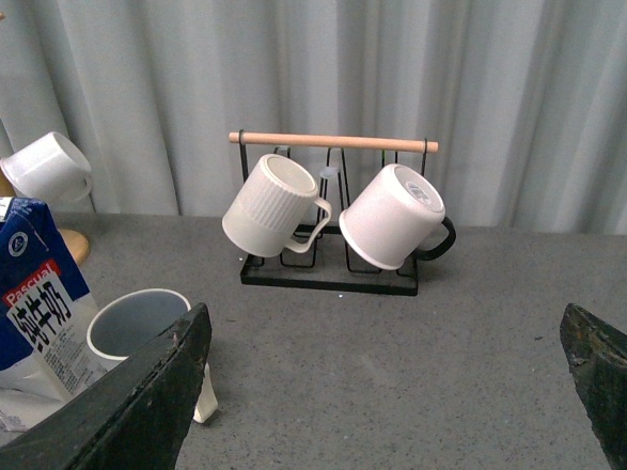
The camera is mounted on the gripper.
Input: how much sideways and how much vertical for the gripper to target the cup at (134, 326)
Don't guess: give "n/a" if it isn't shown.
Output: Go 19.9 centimetres left and 20.8 centimetres down.
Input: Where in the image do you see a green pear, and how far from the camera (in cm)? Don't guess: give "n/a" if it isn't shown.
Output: n/a
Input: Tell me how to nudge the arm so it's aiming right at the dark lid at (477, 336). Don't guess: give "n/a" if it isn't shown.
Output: n/a
